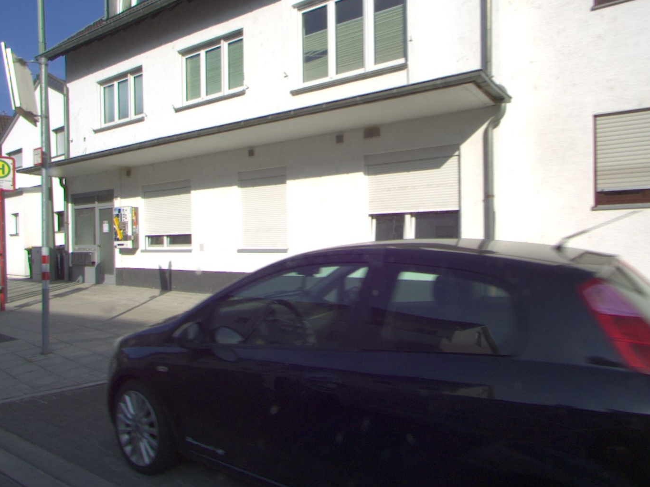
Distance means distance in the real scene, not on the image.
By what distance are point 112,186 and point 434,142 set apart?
9193 mm

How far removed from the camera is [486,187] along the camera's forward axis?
7.01 m

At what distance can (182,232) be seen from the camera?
11.4m

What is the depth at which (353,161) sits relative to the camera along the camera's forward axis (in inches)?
329

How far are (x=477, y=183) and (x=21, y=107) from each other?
19.8 feet

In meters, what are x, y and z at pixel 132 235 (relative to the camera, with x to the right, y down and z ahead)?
(-4.84, -0.18, 12.05)

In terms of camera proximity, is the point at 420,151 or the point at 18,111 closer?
the point at 18,111

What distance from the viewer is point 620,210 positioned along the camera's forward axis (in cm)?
639

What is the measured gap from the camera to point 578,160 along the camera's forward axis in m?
6.69

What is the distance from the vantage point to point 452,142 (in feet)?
23.9

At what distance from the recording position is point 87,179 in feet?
44.6

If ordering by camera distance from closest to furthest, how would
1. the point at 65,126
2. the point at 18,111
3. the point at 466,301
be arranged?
the point at 466,301 → the point at 18,111 → the point at 65,126

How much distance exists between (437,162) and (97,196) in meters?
10.0

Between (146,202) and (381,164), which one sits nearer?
(381,164)

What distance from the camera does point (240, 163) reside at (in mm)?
10084

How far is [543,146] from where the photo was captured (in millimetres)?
6977

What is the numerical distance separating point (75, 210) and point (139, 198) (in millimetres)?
3198

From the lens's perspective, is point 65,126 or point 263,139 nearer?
point 263,139

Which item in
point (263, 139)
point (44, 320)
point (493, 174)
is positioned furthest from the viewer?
point (263, 139)

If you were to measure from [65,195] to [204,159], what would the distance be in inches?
339

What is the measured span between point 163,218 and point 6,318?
4.27 meters

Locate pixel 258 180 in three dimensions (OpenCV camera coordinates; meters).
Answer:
(-1.38, -1.28, 9.86)

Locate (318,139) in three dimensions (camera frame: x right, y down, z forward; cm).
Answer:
(-11, -188, 885)
